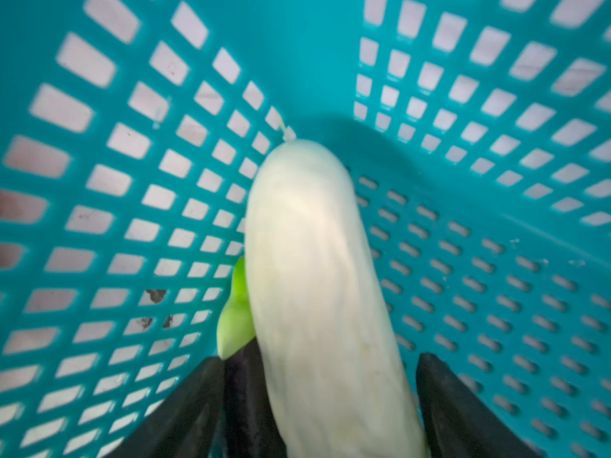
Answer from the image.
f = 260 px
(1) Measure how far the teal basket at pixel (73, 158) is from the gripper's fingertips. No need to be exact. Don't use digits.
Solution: Nine centimetres
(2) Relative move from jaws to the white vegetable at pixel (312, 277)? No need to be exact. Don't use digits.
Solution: Left: zero centimetres / up: four centimetres / forward: zero centimetres
